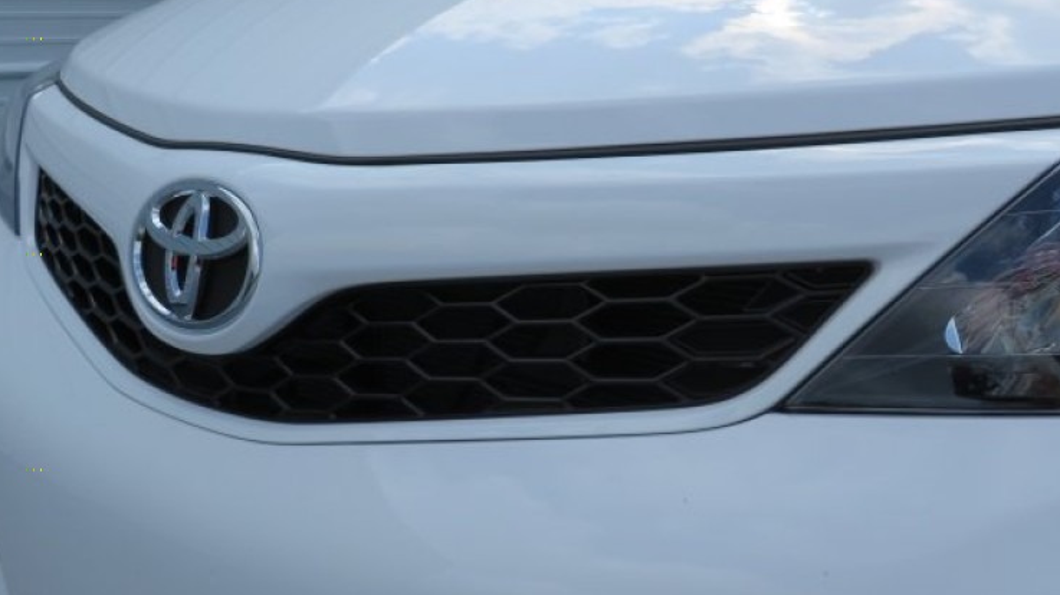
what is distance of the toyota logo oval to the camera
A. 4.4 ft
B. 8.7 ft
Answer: A. 4.4 ft
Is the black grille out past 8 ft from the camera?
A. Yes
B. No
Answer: B. No
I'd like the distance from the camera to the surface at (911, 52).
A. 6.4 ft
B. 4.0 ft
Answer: B. 4.0 ft
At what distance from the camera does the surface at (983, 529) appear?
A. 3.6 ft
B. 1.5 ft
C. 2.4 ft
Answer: A. 3.6 ft
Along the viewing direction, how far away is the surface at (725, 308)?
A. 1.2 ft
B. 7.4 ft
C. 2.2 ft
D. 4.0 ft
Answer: D. 4.0 ft
